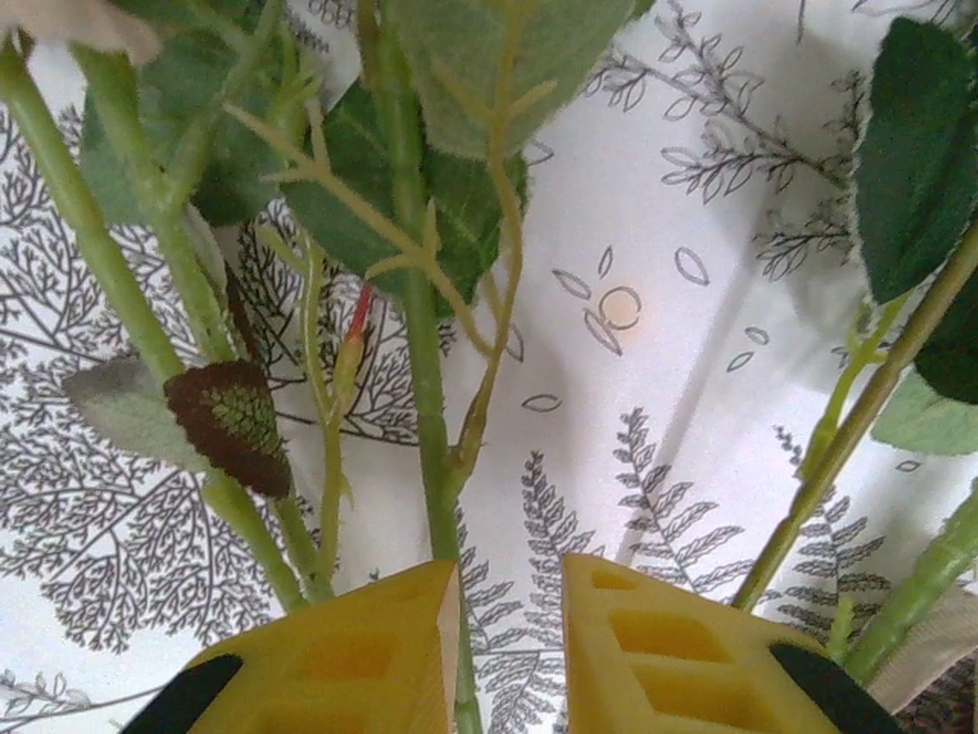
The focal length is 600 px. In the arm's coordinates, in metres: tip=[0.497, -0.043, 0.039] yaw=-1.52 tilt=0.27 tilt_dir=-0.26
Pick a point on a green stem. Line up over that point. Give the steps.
Green stem: pixel (769, 566)
Spot straight below the gripper: (496, 529)
Error right in the picture ≈ 0.050 m
Error up in the picture ≈ -0.007 m
Picture right, in the arm's axes = (cos(yaw), sin(yaw)) = (cos(-1.52), sin(-1.52)) = (0.051, -0.999)
Picture up, in the arm's axes = (-sin(yaw), cos(yaw)) = (0.999, 0.051)
Move = error right * picture right + error up * picture up = 0.050 * (0.051, -0.999) + (-0.007) * (0.999, 0.051) = (-0.004, -0.050) m
Goal = tip + move = (0.497, -0.043) + (-0.004, -0.050) = (0.493, -0.093) m
Length of the move = sqrt((-0.004)^2 + (-0.050)^2) = 0.050 m
Lined up before moving (within 0.02 m)? 0.050 >= 0.02, so no
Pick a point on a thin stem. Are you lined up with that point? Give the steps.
Thin stem: pixel (77, 205)
Spot straight below the gripper: (496, 529)
Error right in the picture ≈ -0.059 m
Error up in the picture ≈ 0.059 m
Picture right, in the arm's axes = (cos(yaw), sin(yaw)) = (cos(-1.52), sin(-1.52)) = (0.051, -0.999)
Picture up, in the arm's axes = (-sin(yaw), cos(yaw)) = (0.999, 0.051)
Move = error right * picture right + error up * picture up = -0.059 * (0.051, -0.999) + 0.059 * (0.999, 0.051) = (0.056, 0.062) m
Goal = tip + move = (0.497, -0.043) + (0.056, 0.062) = (0.553, 0.019) m
Length of the move = sqrt(0.056^2 + 0.062^2) = 0.084 m
Lined up (within 0.02 m)? 0.084 >= 0.02, so no
